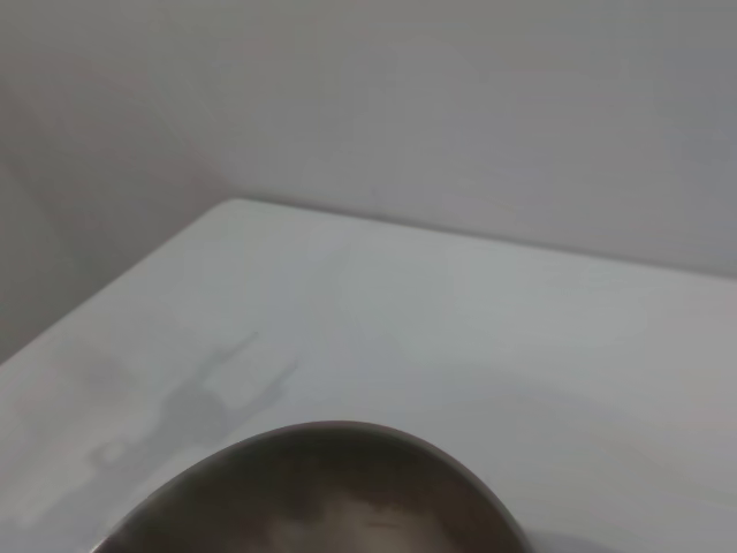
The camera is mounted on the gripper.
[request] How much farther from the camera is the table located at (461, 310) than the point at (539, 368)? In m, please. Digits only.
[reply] 0.07
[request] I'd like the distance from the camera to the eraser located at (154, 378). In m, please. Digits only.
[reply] not in view
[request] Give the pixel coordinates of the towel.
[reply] towel not found
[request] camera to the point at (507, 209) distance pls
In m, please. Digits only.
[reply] 0.51
